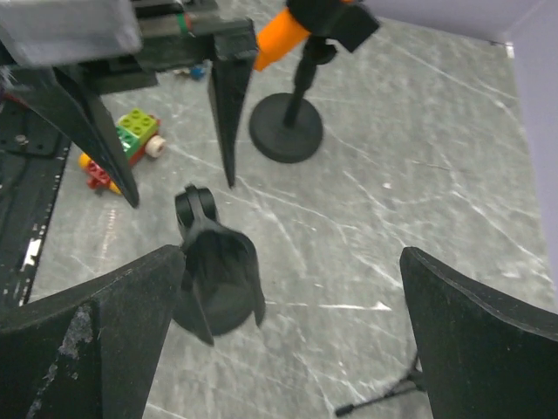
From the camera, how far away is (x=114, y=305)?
10.1 cm

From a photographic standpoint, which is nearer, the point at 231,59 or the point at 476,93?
the point at 231,59

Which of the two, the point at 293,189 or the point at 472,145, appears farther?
the point at 472,145

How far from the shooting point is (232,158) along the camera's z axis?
0.263 m

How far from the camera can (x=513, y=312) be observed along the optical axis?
0.079 m

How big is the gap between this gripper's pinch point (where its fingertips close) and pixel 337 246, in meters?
0.374

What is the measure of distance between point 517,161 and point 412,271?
2.016 ft

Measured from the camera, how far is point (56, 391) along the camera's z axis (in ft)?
0.260

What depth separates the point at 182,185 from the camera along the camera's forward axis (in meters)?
0.506

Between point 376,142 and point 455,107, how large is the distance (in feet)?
0.577

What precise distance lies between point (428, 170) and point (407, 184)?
1.88 inches

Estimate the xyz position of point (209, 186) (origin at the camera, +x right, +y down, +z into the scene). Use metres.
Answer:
(-0.091, -0.031, 0.512)

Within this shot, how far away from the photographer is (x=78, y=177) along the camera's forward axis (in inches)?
19.17

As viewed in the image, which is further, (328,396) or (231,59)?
(328,396)

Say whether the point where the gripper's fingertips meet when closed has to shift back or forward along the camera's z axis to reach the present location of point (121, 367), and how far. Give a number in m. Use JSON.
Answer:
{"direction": "back", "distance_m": 0.044}

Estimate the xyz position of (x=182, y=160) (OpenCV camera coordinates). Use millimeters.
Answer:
(-128, -66, 517)

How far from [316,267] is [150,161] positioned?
0.260 meters

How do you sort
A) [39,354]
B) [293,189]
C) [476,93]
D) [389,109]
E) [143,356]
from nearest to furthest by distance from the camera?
[39,354]
[143,356]
[293,189]
[389,109]
[476,93]

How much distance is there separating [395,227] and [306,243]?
0.445 feet

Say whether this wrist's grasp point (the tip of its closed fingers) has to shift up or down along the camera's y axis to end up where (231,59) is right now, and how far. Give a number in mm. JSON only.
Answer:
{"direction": "up", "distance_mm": 94}

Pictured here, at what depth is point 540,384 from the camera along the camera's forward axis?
0.058 metres

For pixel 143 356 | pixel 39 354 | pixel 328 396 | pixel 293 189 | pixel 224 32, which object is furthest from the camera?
pixel 293 189

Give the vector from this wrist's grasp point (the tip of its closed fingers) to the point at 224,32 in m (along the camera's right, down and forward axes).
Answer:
(-0.031, -0.104, 0.035)

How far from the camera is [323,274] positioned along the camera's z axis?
1.632 feet

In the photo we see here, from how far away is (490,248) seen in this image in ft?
1.811

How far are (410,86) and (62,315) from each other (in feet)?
2.132

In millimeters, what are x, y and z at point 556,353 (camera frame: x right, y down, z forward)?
(42, 22, 54)
